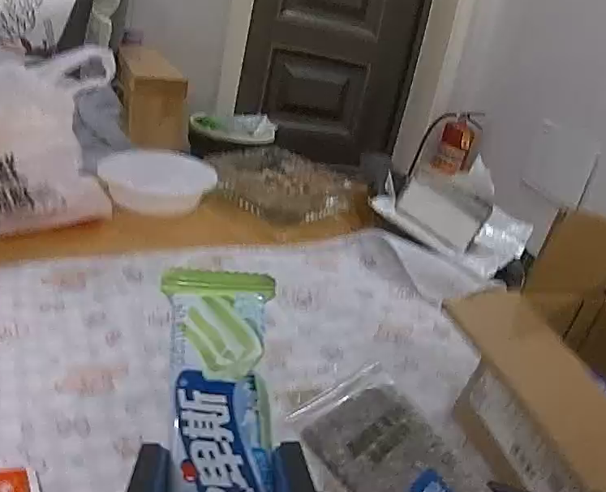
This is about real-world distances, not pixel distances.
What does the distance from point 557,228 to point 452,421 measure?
0.169 m

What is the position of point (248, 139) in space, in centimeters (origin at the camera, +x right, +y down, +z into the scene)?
(-16.0, -33.2, 151.8)

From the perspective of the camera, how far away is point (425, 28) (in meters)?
2.230

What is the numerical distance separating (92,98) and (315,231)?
1038mm

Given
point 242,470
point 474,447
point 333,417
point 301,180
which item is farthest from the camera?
point 301,180

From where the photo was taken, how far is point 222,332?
139 mm

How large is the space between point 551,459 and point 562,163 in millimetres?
1803

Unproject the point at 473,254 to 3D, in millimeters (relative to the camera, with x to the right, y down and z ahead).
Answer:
(202, 4, 567)

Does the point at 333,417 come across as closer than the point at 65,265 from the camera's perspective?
Yes

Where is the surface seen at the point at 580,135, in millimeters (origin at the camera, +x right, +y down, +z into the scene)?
(1081, -460, 1685)

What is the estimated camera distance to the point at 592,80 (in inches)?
63.25

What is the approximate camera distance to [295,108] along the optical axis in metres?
2.236

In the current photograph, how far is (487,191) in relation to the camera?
0.570 metres

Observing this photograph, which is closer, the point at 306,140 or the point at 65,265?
the point at 65,265

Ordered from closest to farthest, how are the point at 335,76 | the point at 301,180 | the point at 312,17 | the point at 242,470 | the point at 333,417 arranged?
the point at 242,470, the point at 333,417, the point at 301,180, the point at 312,17, the point at 335,76

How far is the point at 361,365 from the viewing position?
1.311 feet

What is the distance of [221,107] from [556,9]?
1459 millimetres

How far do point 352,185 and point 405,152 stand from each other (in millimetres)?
1839

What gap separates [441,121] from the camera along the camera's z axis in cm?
223.0

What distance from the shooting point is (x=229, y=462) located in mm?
112

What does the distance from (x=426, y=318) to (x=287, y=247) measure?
16.8 cm

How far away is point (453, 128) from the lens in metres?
2.116

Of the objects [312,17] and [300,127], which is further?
[300,127]
